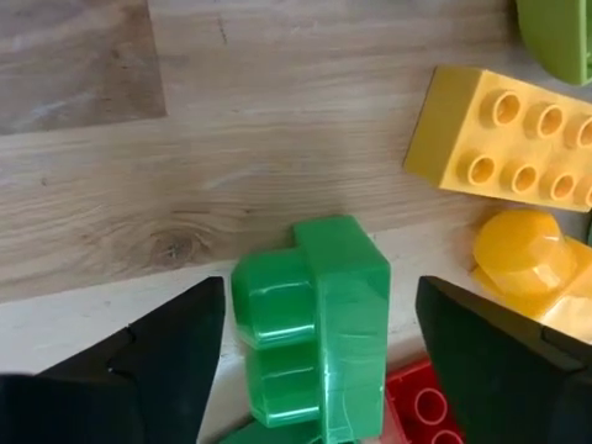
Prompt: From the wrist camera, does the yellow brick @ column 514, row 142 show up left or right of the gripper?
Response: right

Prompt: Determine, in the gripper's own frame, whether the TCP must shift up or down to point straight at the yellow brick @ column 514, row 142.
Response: up

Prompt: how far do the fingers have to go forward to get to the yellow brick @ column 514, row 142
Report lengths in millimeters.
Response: ~15mm

